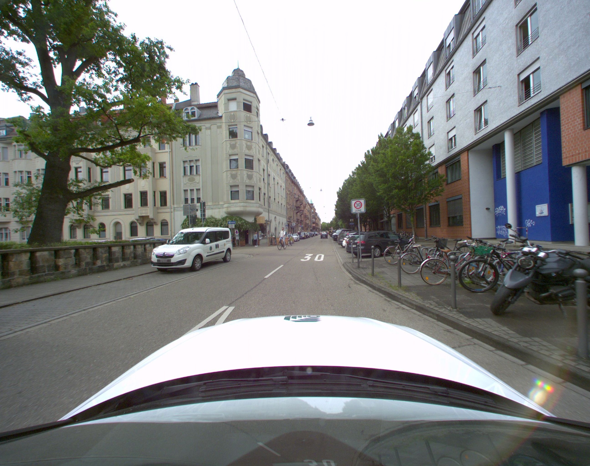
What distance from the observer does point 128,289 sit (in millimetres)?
6246

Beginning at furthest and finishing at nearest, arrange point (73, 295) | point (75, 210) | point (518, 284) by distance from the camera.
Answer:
point (75, 210) > point (73, 295) > point (518, 284)

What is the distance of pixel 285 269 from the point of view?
907 centimetres

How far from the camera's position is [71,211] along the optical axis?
13.3 m

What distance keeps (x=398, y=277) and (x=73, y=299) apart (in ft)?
28.7

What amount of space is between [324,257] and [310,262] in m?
2.63

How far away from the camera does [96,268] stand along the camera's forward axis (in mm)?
8763

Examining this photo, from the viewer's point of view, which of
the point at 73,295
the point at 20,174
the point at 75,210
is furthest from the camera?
the point at 20,174

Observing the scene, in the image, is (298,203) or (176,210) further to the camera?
(298,203)

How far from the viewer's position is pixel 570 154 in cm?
987

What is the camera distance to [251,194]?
27204mm

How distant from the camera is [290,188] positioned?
56.9 m

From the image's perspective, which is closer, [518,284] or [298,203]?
[518,284]

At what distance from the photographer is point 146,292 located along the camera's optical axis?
599 centimetres

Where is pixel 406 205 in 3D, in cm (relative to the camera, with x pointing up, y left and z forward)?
(222, -919, 1891)

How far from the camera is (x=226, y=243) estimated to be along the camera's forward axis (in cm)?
1164

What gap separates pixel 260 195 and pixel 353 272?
2288 cm

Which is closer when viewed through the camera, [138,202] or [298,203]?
[138,202]

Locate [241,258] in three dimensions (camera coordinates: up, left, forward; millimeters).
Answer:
(-1643, 3590, 13742)

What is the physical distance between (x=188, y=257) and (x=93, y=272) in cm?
374

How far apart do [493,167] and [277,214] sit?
30.8 m

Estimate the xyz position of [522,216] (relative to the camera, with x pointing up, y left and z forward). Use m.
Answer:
(0.88, -13.44, 13.29)

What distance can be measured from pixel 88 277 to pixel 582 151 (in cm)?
2043
